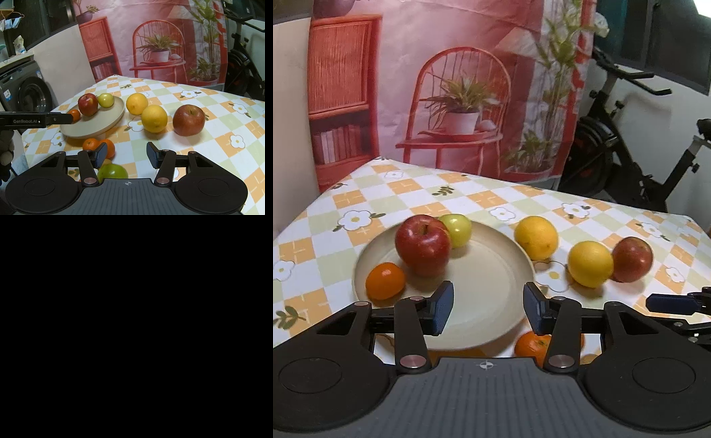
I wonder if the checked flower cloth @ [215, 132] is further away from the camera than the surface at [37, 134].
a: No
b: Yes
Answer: a: No
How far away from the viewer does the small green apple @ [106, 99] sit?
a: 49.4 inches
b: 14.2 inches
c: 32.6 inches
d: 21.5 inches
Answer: b: 14.2 inches
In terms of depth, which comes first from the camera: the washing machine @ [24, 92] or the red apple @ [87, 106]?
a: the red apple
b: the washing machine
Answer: a: the red apple
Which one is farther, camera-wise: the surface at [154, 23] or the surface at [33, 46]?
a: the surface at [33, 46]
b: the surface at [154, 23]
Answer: a: the surface at [33, 46]
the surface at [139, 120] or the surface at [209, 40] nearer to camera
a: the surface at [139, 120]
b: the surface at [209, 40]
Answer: a: the surface at [139, 120]
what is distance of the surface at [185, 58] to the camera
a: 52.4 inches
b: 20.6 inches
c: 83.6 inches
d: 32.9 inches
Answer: d: 32.9 inches
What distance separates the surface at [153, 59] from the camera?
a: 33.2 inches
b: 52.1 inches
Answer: a: 33.2 inches
